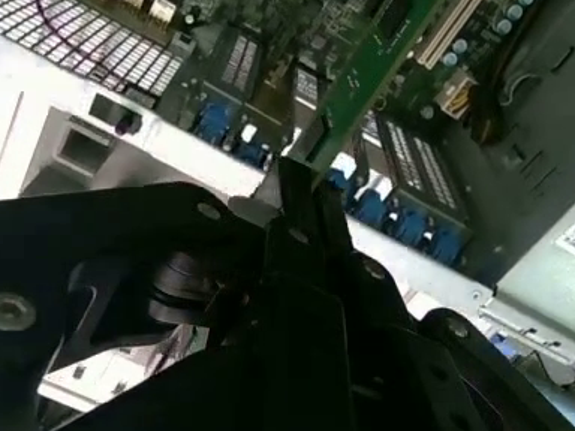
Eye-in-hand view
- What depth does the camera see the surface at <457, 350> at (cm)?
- about 11.8 cm
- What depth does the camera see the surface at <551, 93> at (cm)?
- about 29.4 cm
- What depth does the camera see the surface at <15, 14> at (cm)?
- about 25.5 cm
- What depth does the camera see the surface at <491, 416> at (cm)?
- about 10.9 cm
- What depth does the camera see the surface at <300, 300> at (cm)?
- about 9.7 cm
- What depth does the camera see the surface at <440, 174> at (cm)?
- about 33.7 cm
